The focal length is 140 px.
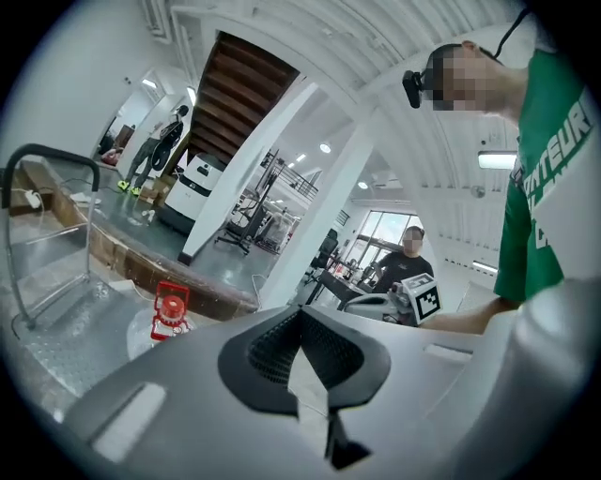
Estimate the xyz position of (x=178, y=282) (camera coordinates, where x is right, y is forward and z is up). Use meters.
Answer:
(-0.957, 0.890, -0.359)

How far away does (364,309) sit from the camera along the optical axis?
23.7cm

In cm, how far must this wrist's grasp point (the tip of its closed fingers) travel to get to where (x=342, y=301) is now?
128.1

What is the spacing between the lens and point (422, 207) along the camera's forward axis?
2.181m

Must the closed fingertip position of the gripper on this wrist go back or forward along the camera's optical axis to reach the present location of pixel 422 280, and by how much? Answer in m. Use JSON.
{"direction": "forward", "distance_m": 0.126}

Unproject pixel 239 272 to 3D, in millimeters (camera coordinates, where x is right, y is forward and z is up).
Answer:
(-740, 1633, -431)

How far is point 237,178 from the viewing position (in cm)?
134.5

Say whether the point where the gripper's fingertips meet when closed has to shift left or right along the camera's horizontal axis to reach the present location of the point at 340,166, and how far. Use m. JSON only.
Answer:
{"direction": "right", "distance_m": 0.387}

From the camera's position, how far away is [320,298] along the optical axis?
227.7cm

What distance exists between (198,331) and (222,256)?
1948mm

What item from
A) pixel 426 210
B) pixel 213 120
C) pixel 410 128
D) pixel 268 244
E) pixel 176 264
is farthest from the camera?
pixel 268 244

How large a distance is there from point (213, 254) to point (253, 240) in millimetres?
2317

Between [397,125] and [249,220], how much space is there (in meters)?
2.637

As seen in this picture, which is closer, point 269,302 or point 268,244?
point 269,302

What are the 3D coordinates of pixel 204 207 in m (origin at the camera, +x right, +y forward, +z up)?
(-0.813, 1.056, 0.250)

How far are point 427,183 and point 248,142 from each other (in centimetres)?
268.9

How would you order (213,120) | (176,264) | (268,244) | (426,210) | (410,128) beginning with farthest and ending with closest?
(268,244)
(426,210)
(213,120)
(410,128)
(176,264)

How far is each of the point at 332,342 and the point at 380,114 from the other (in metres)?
2.220

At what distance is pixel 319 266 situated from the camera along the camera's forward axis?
2.817m

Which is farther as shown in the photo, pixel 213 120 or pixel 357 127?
pixel 213 120

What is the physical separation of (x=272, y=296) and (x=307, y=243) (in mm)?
577

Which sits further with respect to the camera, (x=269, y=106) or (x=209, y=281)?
(x=269, y=106)

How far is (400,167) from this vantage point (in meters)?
1.670

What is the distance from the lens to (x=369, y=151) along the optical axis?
1341mm

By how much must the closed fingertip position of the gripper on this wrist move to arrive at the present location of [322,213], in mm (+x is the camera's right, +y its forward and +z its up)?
(186, 1127, 266)

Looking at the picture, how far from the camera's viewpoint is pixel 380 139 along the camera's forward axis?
55.92 inches

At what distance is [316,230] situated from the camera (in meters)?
1.249
